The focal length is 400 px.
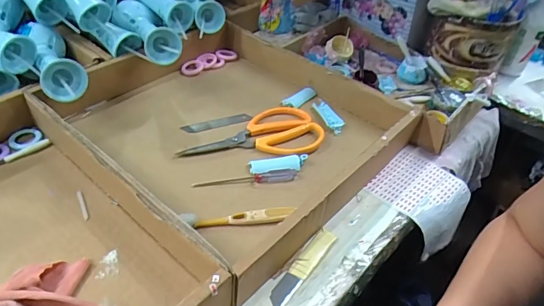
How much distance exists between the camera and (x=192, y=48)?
0.648 metres

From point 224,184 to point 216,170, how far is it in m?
0.026

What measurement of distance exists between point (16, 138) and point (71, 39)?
17.4 cm

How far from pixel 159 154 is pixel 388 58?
0.464 meters

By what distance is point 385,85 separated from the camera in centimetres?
64.4

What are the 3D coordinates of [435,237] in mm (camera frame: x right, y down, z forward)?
(194, 101, 480)

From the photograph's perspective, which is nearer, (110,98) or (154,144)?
(154,144)

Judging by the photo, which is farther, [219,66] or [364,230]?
[219,66]

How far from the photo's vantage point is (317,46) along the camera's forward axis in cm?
71.4

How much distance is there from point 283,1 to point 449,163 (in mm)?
361

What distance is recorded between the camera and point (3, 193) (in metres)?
0.443

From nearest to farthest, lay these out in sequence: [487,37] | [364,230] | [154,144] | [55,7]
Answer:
[364,230] < [154,144] < [55,7] < [487,37]

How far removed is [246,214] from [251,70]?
31.6 cm

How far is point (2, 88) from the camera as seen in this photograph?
523mm

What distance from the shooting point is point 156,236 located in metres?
0.407

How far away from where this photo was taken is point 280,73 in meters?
0.645

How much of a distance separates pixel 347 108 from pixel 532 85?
1.236 feet

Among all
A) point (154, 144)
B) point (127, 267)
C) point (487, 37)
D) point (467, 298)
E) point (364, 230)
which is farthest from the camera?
point (487, 37)

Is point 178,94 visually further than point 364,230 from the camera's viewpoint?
Yes

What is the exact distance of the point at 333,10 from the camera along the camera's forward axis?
0.799 meters

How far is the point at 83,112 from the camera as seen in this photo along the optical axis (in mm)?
558

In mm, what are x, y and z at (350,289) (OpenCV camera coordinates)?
(77, 133, 395)

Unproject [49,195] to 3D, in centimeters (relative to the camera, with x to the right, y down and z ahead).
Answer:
(-24.6, 4.7, 44.8)
